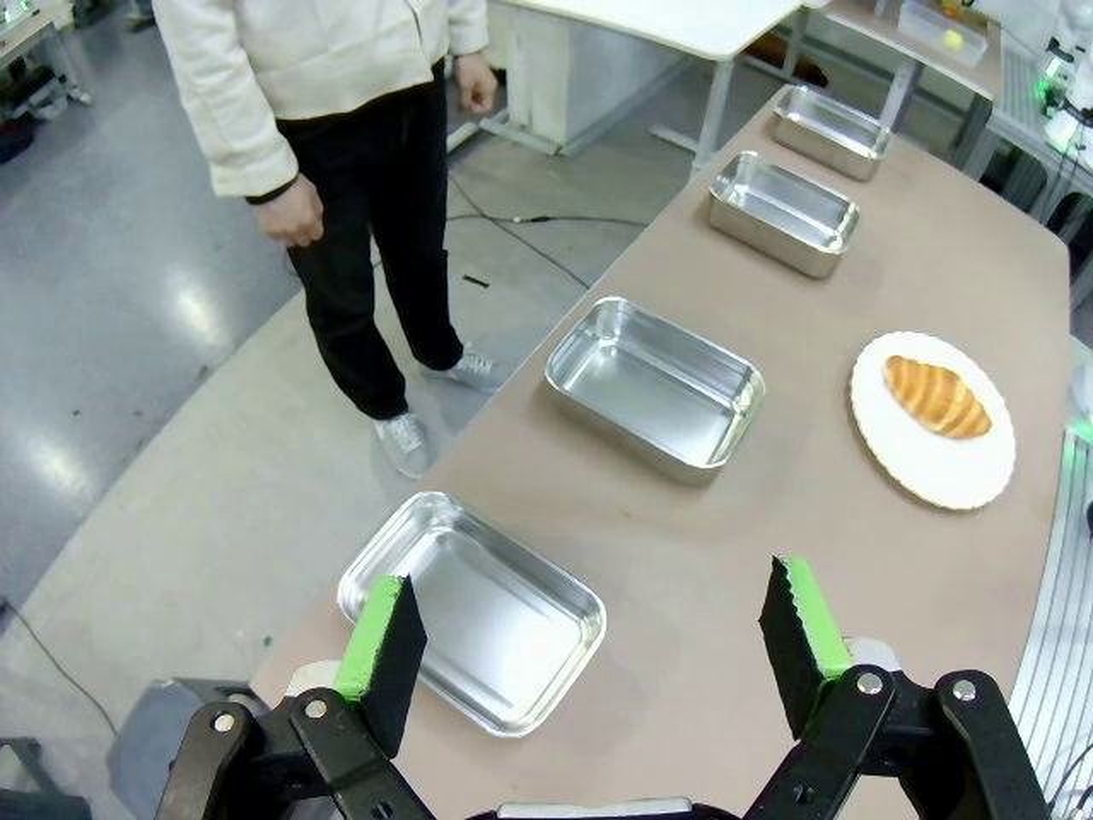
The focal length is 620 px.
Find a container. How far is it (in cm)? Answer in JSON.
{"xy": [654, 385], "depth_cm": 59.9}
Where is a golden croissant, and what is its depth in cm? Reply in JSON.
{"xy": [931, 392], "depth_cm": 57.2}
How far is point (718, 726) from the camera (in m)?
0.446
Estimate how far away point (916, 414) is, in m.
0.580
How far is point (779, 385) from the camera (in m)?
0.615
